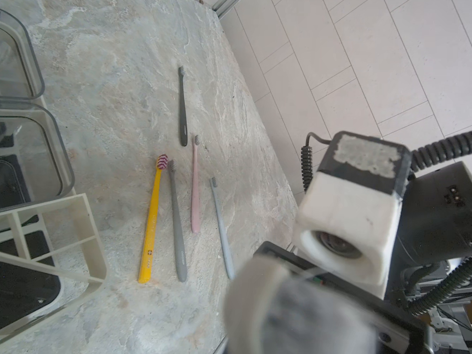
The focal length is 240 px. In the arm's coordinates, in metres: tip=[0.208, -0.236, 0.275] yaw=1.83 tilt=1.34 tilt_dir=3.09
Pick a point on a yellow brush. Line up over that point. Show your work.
Yellow brush: pixel (149, 242)
Spot straight below the gripper: (39, 342)
Error right in the image ≈ 0.068 m
Error up in the image ≈ 0.109 m
Image right, in the arm's axes = (cos(yaw), sin(yaw)) = (cos(1.83), sin(1.83)) = (-0.256, 0.967)
Image up, in the arm's axes = (-sin(yaw), cos(yaw)) = (-0.967, -0.256)
Move = error right · image right + error up · image up = 0.068 · (-0.256, 0.967) + 0.109 · (-0.967, -0.256) = (-0.123, 0.038) m
New position = tip + move = (0.208, -0.236) + (-0.123, 0.038) = (0.085, -0.198) m
Length of the move = √((-0.123)² + 0.038²) = 0.129 m
Lined up to begin with (within 0.02 m)? 0.129 ≥ 0.02, so no
